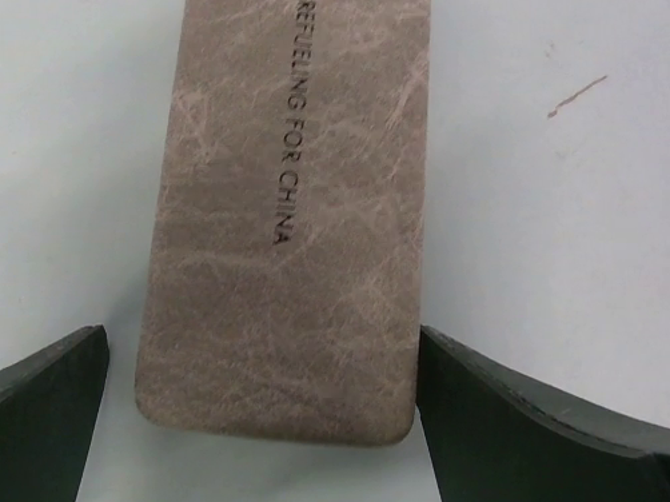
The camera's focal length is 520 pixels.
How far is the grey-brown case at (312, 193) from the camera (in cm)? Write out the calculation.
Actual size ≈ 6.4 cm
Endpoints: (162, 184), (422, 201)
Apparent size = √((422 − 162)² + (201 − 184)²) = 261 px
Distance from the camera = focal length × actual size ÷ apparent size = 520 × 6.4 ÷ 261 = 12.8 cm
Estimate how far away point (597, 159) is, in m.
0.17
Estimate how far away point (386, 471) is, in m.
0.15
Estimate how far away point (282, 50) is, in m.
0.14
